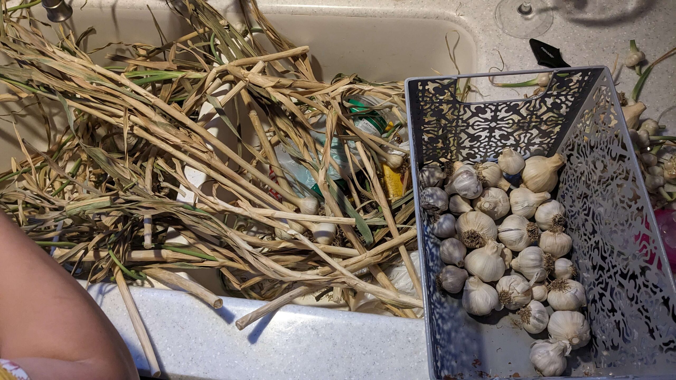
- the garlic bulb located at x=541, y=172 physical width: 49 millimetres
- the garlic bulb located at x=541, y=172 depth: 581 millimetres
